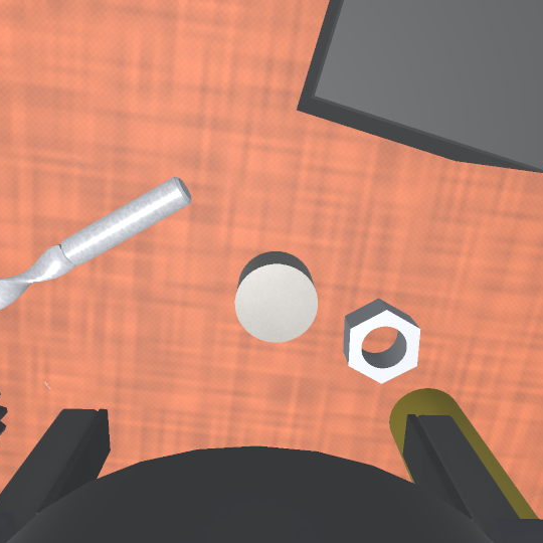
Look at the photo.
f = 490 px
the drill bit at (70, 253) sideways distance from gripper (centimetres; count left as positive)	+6.7
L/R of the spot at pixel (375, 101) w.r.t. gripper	right
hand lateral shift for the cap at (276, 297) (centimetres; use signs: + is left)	-0.5
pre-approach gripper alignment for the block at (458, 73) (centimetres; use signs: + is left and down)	-4.6, -7.1
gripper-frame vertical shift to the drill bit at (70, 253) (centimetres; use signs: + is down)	-1.7
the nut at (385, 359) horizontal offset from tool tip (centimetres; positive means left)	-4.8
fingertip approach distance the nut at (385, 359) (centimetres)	8.8
